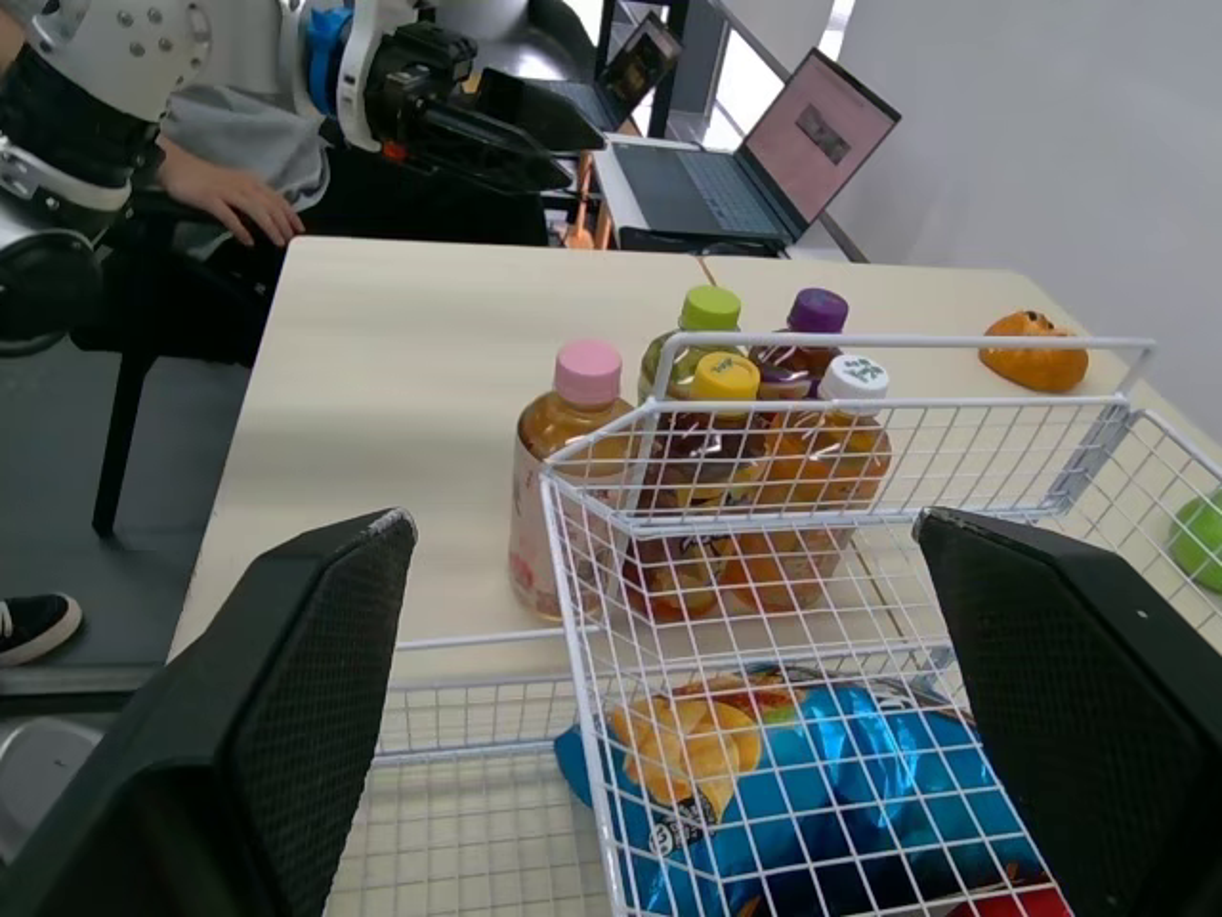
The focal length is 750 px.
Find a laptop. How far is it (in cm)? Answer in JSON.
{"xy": [760, 191], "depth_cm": 118.1}
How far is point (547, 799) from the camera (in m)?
0.338
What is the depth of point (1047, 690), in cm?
7.4
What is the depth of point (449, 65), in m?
0.340
